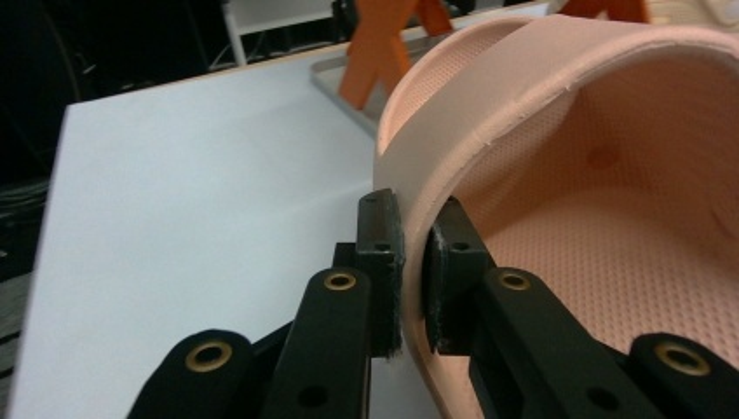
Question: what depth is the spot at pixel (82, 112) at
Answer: Close to 36 centimetres.

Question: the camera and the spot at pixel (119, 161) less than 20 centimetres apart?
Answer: nope

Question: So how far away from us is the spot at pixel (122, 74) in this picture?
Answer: 162 centimetres or so.

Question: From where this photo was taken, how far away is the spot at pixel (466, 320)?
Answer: It's about 8 centimetres away.

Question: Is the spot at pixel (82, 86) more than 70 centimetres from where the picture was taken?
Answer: yep

